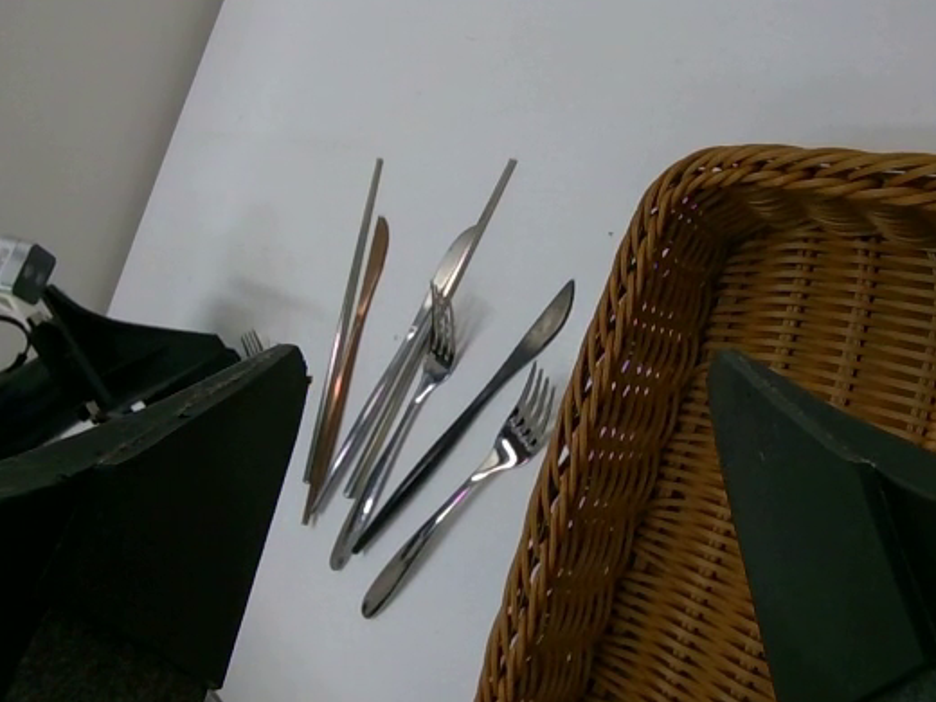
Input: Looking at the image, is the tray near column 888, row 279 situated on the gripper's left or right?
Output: right
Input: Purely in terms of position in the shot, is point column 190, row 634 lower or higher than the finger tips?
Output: lower
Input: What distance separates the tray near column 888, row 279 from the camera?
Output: approximately 27.0cm
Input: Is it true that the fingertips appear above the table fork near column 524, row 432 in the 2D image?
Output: yes
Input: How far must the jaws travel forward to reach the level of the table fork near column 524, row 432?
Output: approximately 9.1cm
